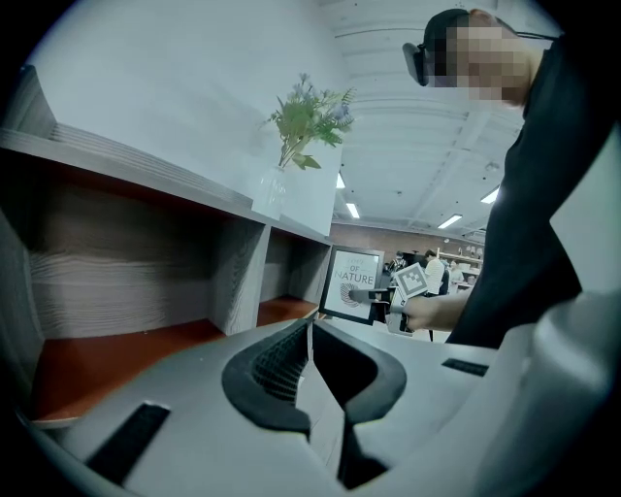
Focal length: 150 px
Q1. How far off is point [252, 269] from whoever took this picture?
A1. 201 mm from the camera.

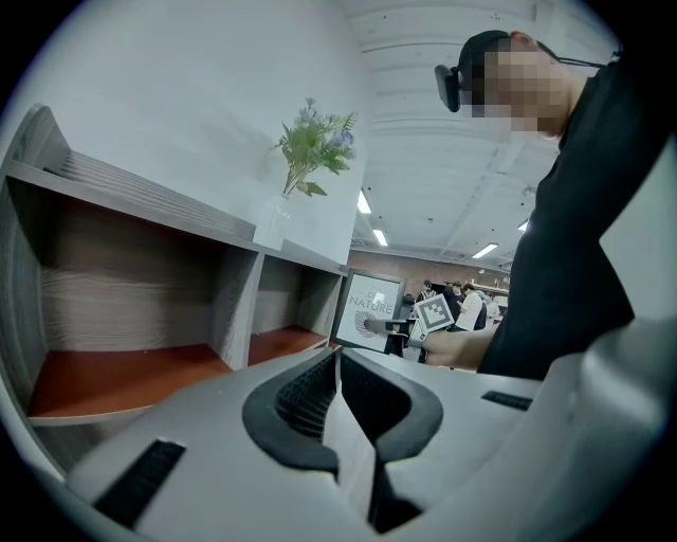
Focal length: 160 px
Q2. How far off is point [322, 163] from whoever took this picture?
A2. 279 mm from the camera.

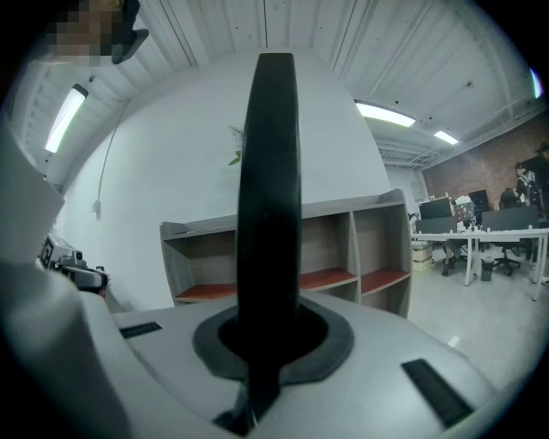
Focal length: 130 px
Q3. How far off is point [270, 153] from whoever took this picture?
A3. 69 mm from the camera.

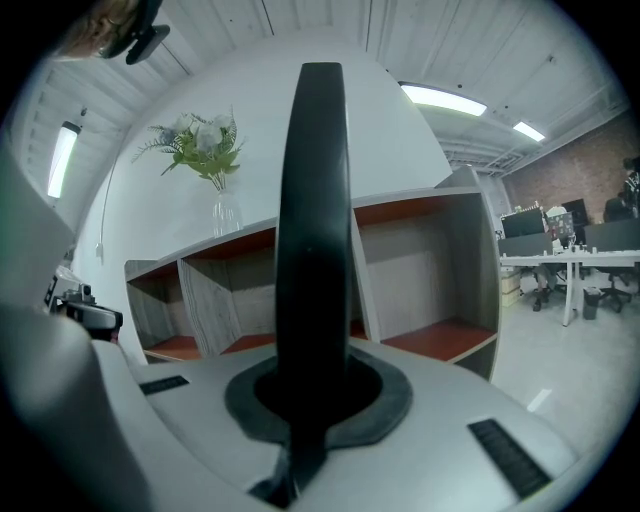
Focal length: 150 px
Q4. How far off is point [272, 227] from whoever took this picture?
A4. 208 mm from the camera.

